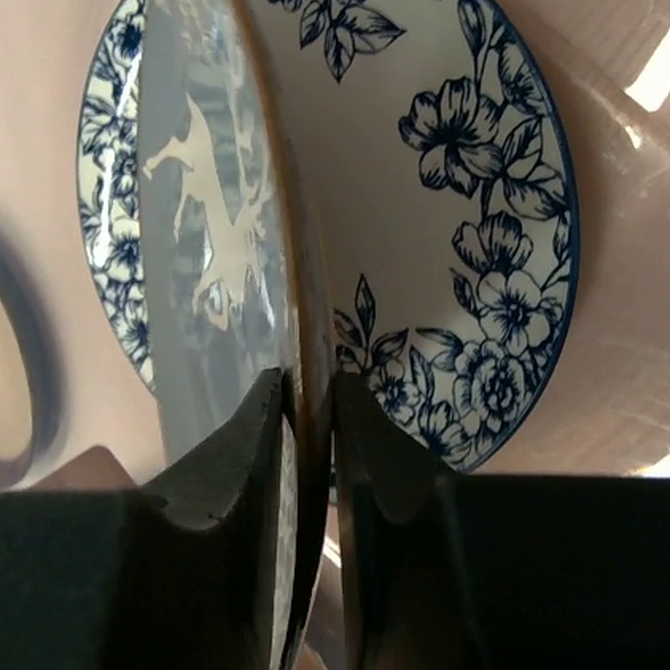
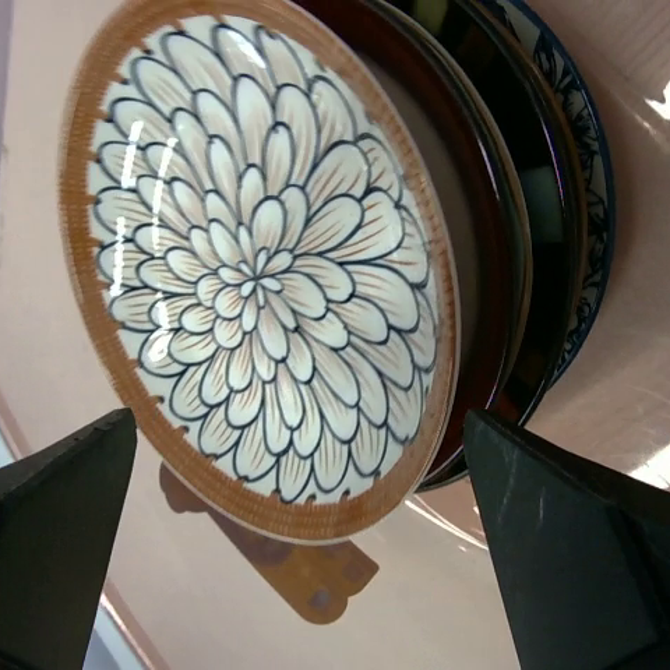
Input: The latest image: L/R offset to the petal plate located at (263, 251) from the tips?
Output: left 0.5 in
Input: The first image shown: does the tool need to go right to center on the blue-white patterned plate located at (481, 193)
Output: yep
